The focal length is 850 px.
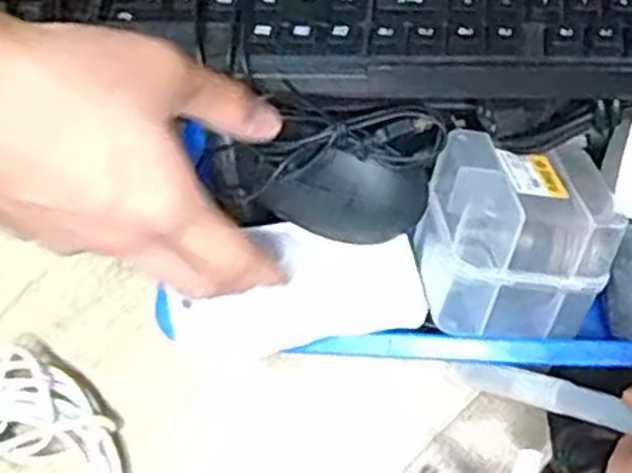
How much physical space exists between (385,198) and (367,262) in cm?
8.7

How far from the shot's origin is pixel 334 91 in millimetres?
435

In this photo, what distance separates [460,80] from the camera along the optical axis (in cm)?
41.2

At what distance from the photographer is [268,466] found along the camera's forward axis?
1.794ft

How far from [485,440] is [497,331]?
9.2cm

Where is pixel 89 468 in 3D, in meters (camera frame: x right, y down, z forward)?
(-0.133, 0.141, 0.551)

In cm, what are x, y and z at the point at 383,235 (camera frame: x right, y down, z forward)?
(4.0, -0.1, 48.8)

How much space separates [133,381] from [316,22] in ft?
0.90

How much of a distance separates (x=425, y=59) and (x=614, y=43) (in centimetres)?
9.0

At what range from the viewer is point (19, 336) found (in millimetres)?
609

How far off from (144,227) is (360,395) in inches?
9.49

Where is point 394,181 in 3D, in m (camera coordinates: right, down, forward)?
(0.044, -0.030, 0.471)

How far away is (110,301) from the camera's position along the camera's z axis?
1.987 ft

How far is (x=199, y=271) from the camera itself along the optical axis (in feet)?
1.25

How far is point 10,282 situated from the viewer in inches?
24.63

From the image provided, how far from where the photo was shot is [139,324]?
0.59 metres

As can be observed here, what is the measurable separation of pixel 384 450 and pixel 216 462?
0.10m

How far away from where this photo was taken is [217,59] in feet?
1.41
